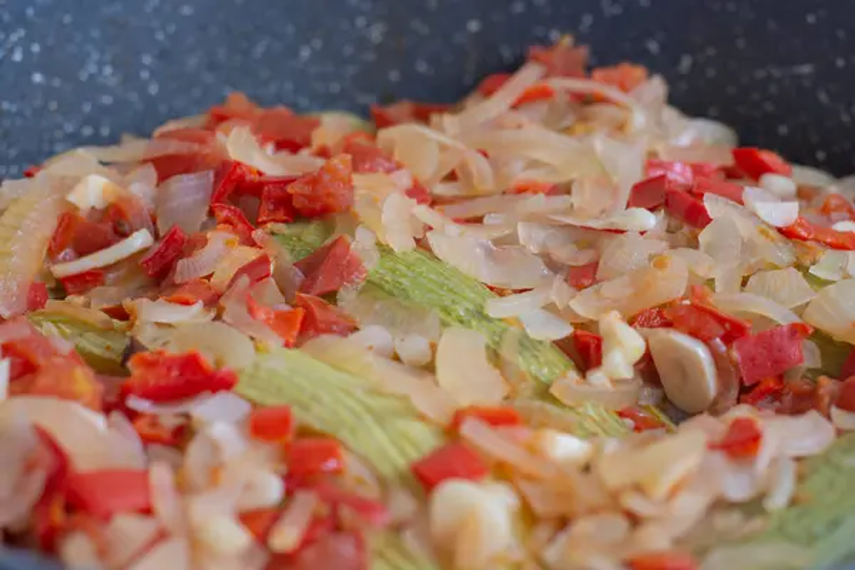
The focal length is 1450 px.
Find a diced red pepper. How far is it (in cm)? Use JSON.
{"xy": [174, 376], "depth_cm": 25.0}
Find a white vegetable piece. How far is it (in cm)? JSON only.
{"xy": [684, 369], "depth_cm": 27.1}
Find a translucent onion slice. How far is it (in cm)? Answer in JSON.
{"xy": [106, 255], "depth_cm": 29.4}
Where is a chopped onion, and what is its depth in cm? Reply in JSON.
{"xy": [490, 261], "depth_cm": 28.9}
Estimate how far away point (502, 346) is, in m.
0.270
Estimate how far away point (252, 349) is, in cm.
25.8
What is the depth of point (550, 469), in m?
0.239
